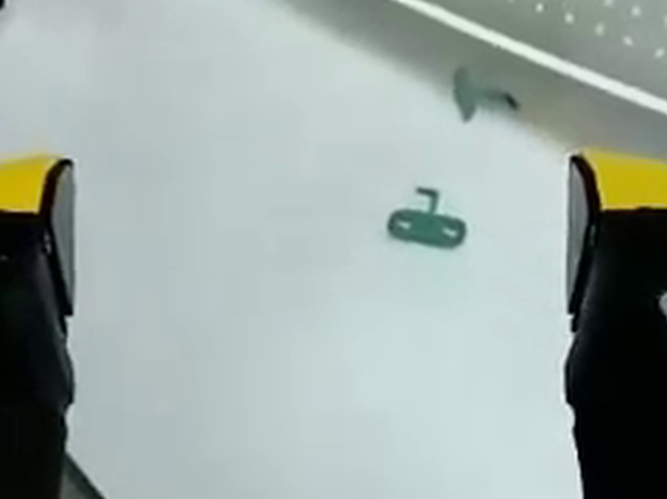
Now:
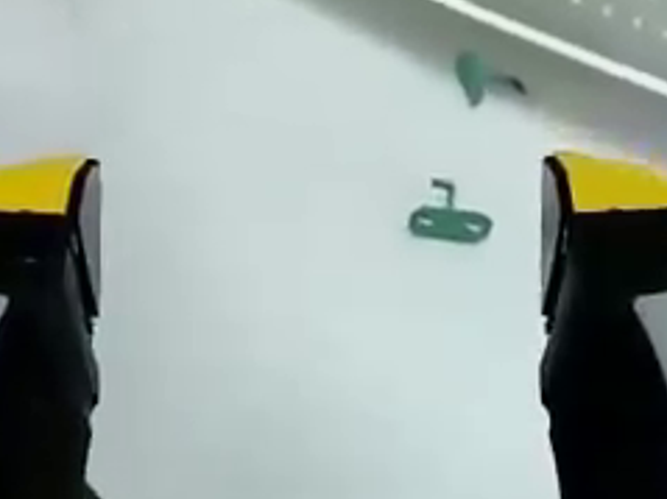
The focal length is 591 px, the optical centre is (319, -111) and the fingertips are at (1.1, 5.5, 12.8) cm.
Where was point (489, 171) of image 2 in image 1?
[475, 181]
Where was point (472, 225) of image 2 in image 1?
[448, 230]
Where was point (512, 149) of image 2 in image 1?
[501, 161]
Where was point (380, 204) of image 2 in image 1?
[368, 212]
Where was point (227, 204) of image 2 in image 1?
[223, 206]
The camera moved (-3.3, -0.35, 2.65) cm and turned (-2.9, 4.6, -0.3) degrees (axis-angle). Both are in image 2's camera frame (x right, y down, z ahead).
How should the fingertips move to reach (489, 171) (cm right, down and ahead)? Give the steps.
Match in image 1: (475, 181)
Lens distortion: large, but it mostly cancels out here
Without the rotation = (475, 181) rotated by (2.9, -4.6, 0.3) degrees = (421, 141)
Shift in x = 421 - 489 = -68 px
Pixels from centre = 421 - 319 = 102 px
Depth = (focal length * move right - pixels from centre * move ahead) / shift = (591 * (-3.3) - 102 * 2.65) / (-68) = (-1950.3 - 270.3) / (-68) = -2220.6 / (-68) = 32.7 cm
Right of the camera ≈ 10.5 cm
Down from the camera ≈ 17.7 cm
From the fingertips = (right, down, depth) - fingertips = (10.5, 17.7, 32.7) - (1.1, 5.5, 12.8) = (9.4, 12.2, 19.9) cm
If I closed now, would that point be between the fingertips? no
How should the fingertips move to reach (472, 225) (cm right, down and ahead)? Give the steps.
Match in image 1: (448, 230)
Lens distortion: large, but it mostly cancels out here
Without the rotation = (448, 230) rotated by (2.9, -4.6, 0.3) degrees = (395, 187)
Shift in x = 395 - 472 = -77 px
Pixels from centre = 395 - 319 = 76 px
Depth = (focal length * move right - pixels from centre * move ahead) / shift = (591 * (-3.3) - 76 * 2.65) / (-77) = (-1950.3 - 201.4) / (-77) = -2151.7 / (-77) = 27.9 cm
Right of the camera ≈ 8.4 cm
Down from the camera ≈ 18.6 cm
From the fingertips = (right, down, depth) - fingertips = (8.4, 18.6, 27.9) - (1.1, 5.5, 12.8) = (7.3, 13.1, 15.1) cm
If I closed now, would that point be between the fingertips? no
